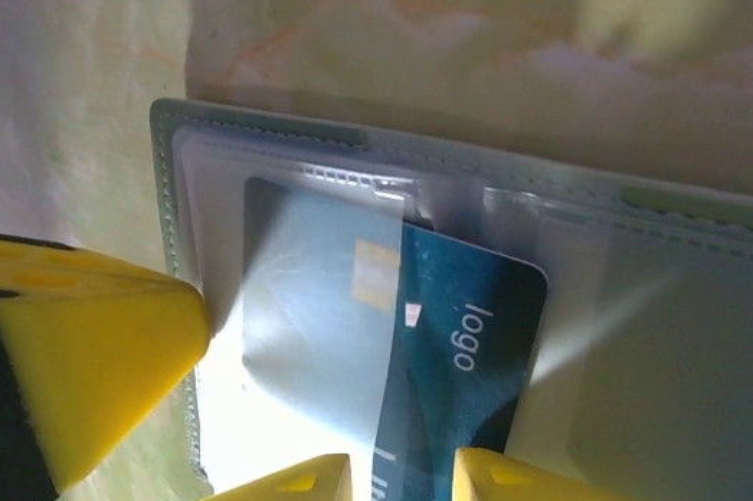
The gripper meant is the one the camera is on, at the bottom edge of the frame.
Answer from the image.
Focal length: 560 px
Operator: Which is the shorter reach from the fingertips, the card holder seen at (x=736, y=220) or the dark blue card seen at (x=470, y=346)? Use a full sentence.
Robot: Between the card holder seen at (x=736, y=220) and the dark blue card seen at (x=470, y=346), the closer to the fingers is the dark blue card.
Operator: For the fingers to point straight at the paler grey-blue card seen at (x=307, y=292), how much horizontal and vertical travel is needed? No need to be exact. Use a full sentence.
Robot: The lateral and vertical move bringing the gripper in line with the paler grey-blue card seen at (x=307, y=292) is 2 centimeters left and 2 centimeters up.
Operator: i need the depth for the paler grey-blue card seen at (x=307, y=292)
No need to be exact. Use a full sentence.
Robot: The paler grey-blue card seen at (x=307, y=292) has a depth from the camera of 11 centimeters.
